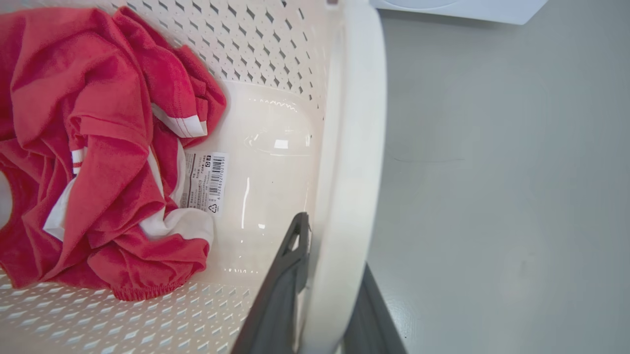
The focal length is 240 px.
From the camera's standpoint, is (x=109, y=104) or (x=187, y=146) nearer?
(x=109, y=104)

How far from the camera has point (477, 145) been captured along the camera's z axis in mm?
194

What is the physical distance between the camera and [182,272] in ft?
0.56

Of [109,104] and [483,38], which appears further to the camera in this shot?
[483,38]

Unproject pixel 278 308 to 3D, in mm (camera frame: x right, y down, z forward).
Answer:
(-8, 31, 57)

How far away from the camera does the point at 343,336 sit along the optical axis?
0.191ft

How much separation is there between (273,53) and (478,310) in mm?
249

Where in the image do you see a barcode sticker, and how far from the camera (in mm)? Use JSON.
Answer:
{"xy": [206, 179], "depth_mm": 203}

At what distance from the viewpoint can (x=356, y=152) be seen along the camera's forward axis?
0.191 feet

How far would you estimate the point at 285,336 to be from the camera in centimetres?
5.5

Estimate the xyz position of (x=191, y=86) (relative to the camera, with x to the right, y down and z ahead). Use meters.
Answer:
(-0.089, -0.065, 0.175)

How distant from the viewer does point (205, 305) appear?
16.7cm

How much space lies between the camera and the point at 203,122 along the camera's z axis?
189mm

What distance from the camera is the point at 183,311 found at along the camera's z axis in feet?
0.52

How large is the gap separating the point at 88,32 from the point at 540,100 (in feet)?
1.07

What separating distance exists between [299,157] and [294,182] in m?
0.02

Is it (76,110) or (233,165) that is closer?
(76,110)

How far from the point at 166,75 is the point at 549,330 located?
34.5 centimetres
